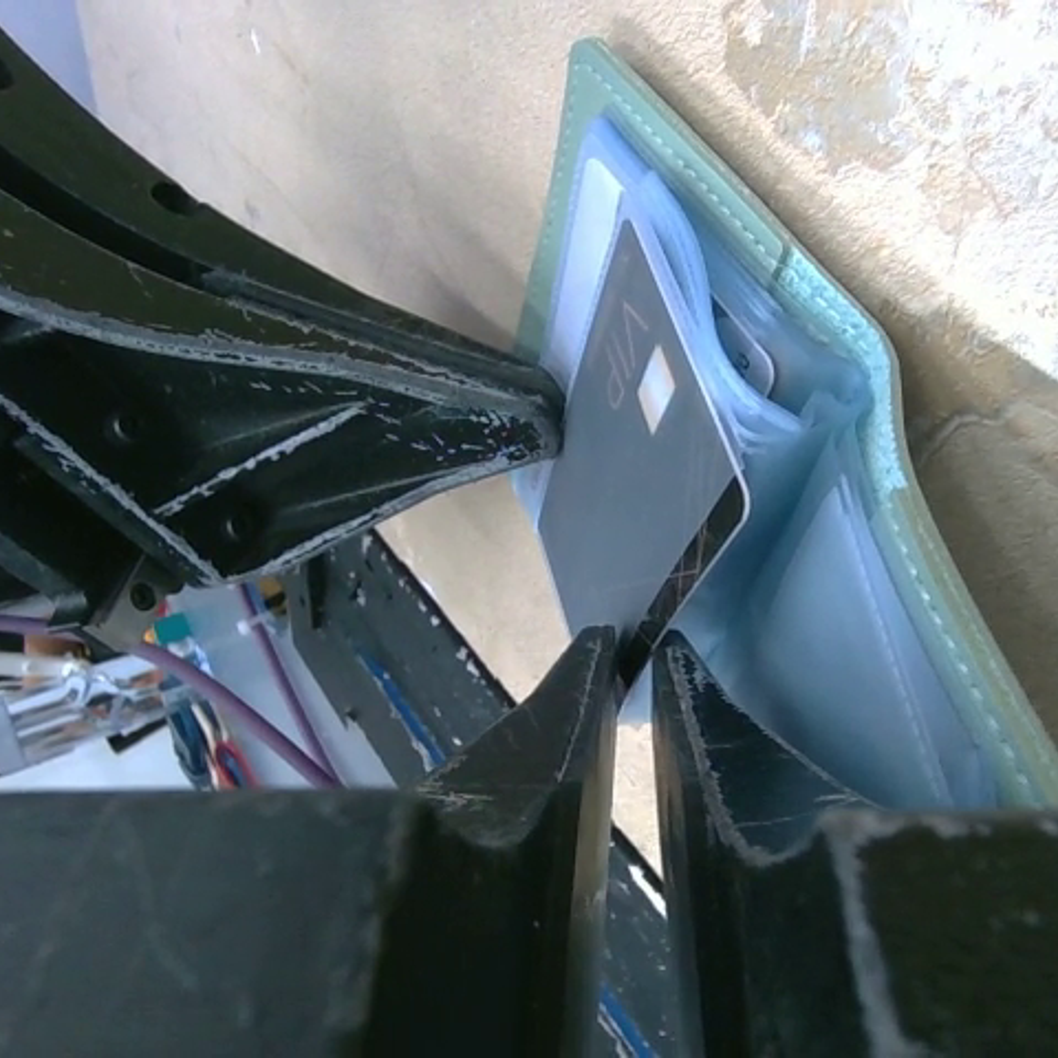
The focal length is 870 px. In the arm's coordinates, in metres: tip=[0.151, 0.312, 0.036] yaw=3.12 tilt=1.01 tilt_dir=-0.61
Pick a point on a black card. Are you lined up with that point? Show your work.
Black card: pixel (644, 501)
Spot straight below the gripper: (630, 646)
Error right in the image ≈ 0.003 m
Error up in the image ≈ 0.027 m
Image right, in the arm's axes = (cos(yaw), sin(yaw)) = (cos(3.12), sin(3.12)) = (-1.000, 0.022)
Image up, in the arm's axes = (-sin(yaw), cos(yaw)) = (-0.022, -1.000)
Move = error right × image right + error up × image up = 0.003 × (-1.000, 0.022) + 0.027 × (-0.022, -1.000) = (-0.004, -0.027) m
Target = tip + move = (0.151, 0.312) + (-0.004, -0.027) = (0.147, 0.285) m
Distance to move = √((-0.004)² + (-0.027)²) = 0.027 m
Lined up (within 0.02 m)? 0.027 ≥ 0.02, so no
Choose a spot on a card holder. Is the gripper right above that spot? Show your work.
Card holder: pixel (834, 618)
Spot straight below the gripper: (630, 646)
Error right in the image ≈ 0.036 m
Error up in the image ≈ 0.018 m
Image right, in the arm's axes = (cos(yaw), sin(yaw)) = (cos(3.12), sin(3.12)) = (-1.000, 0.022)
Image up, in the arm's axes = (-sin(yaw), cos(yaw)) = (-0.022, -1.000)
Move = error right × image right + error up × image up = 0.036 × (-1.000, 0.022) + 0.018 × (-0.022, -1.000) = (-0.036, -0.017) m
Target = tip + move = (0.151, 0.312) + (-0.036, -0.017) = (0.115, 0.295) m
Distance to move = √((-0.036)² + (-0.017)²) = 0.040 m
Lined up (within 0.02 m)? 0.040 ≥ 0.02, so no
